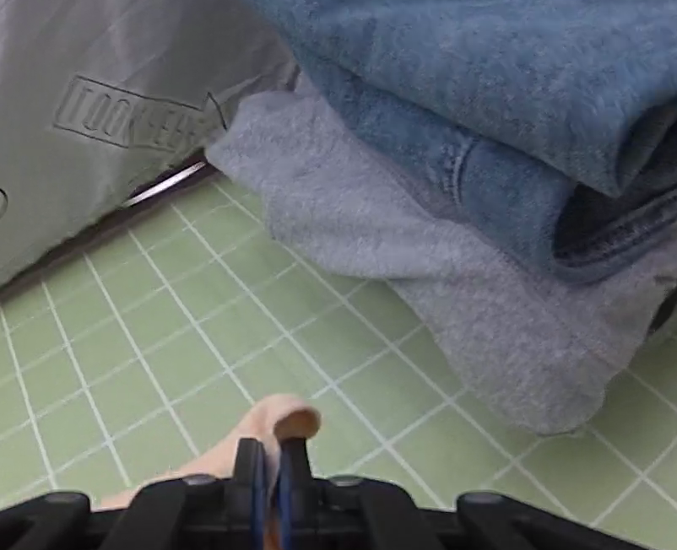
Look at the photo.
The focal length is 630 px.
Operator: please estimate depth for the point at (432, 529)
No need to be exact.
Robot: 80 mm
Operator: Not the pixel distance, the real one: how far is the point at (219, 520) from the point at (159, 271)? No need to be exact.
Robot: 311 mm
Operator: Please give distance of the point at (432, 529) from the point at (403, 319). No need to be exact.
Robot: 237 mm
